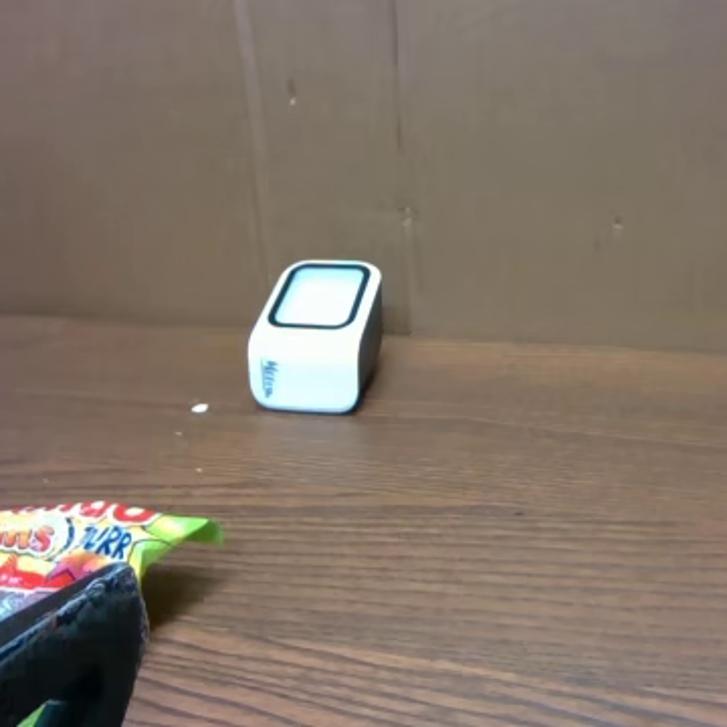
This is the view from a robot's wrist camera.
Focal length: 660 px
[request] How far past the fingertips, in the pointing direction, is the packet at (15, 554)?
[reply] approximately 17.0 centimeters
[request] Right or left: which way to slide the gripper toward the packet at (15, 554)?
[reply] left
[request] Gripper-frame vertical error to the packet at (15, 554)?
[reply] 14.1 centimeters down
